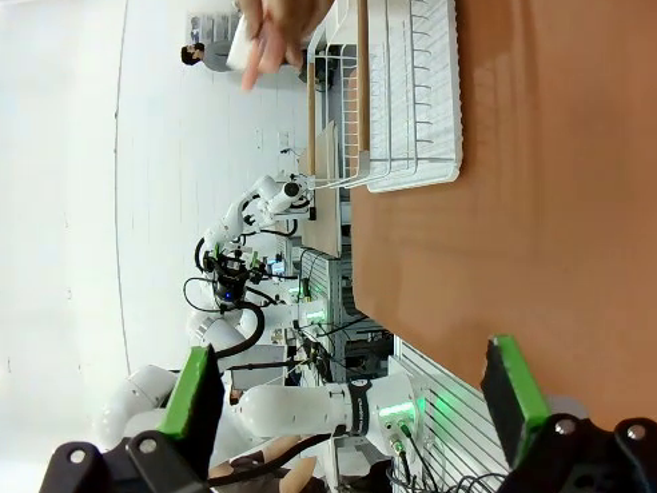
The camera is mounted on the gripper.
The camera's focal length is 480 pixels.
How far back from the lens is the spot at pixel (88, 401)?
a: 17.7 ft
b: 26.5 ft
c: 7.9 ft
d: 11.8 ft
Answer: a: 17.7 ft
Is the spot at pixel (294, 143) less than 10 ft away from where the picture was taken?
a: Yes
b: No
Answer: b: No
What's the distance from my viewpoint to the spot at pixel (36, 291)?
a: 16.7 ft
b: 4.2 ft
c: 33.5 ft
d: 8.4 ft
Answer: a: 16.7 ft
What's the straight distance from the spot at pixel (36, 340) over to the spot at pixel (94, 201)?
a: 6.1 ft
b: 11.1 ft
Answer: a: 6.1 ft
